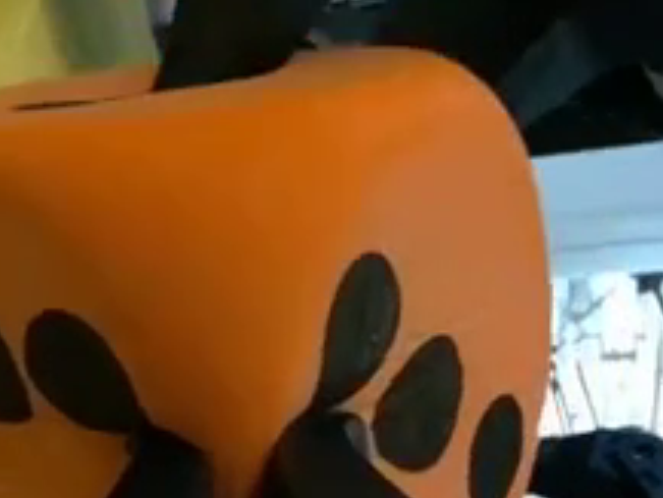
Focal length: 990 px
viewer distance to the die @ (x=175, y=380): 10.5 centimetres.
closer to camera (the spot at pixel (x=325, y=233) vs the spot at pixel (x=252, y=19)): The spot at pixel (x=325, y=233).
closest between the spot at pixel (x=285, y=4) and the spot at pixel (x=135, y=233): The spot at pixel (x=135, y=233).
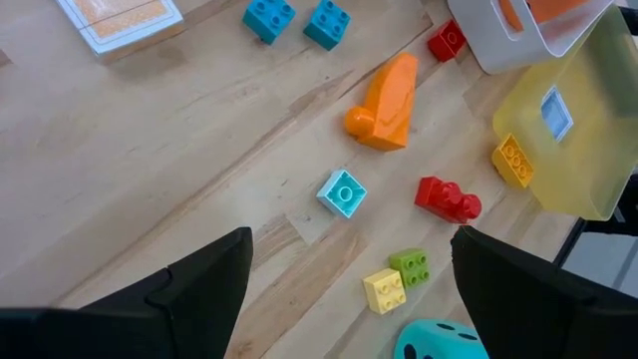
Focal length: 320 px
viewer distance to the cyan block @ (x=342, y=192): 29.6 centimetres.
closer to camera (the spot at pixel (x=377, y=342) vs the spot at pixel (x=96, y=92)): The spot at pixel (x=96, y=92).
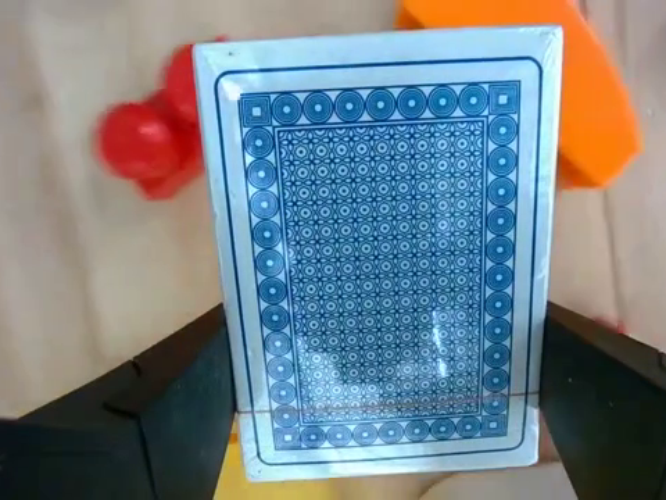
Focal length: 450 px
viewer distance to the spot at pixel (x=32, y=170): 19.9 centimetres.
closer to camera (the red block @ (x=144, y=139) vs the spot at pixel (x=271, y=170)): The spot at pixel (x=271, y=170).
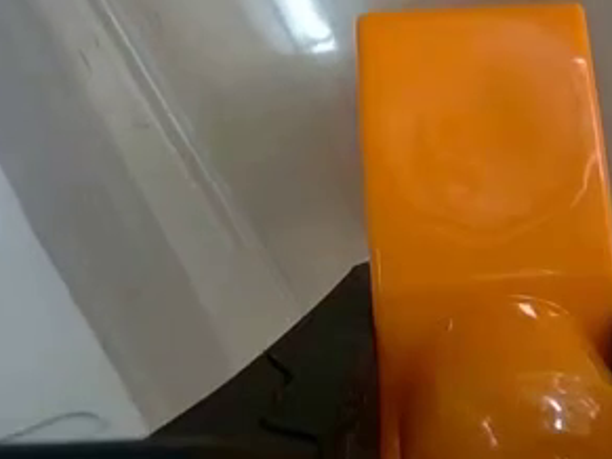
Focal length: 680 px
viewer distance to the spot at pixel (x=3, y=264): 15.1 centimetres.
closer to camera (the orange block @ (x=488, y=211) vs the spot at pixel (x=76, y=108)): The orange block @ (x=488, y=211).
